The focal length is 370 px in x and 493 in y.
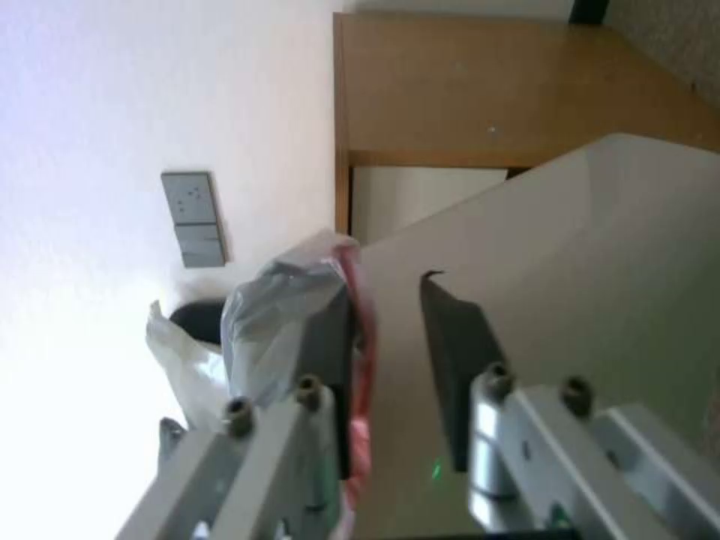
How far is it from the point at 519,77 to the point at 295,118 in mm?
379

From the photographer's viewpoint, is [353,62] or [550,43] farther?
[550,43]

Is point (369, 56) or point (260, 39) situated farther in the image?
point (260, 39)

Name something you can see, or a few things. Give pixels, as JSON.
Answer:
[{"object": "cream trash can wall", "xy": [600, 247]}]

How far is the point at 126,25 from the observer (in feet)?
1.84

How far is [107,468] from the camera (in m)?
1.20

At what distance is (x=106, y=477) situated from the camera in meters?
1.23

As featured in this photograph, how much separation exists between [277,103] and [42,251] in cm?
56.6

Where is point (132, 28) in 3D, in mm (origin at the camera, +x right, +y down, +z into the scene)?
(-358, -283, 564)

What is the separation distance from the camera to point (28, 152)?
651mm

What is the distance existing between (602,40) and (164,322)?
91.0 cm

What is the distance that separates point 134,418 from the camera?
1079 millimetres

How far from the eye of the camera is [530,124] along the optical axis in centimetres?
38.1

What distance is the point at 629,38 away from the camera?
21.85 inches

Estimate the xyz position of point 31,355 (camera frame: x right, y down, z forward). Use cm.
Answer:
(-83.0, 15.9, 90.5)

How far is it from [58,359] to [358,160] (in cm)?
100.0

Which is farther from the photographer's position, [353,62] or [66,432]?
[66,432]

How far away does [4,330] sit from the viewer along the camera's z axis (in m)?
0.85
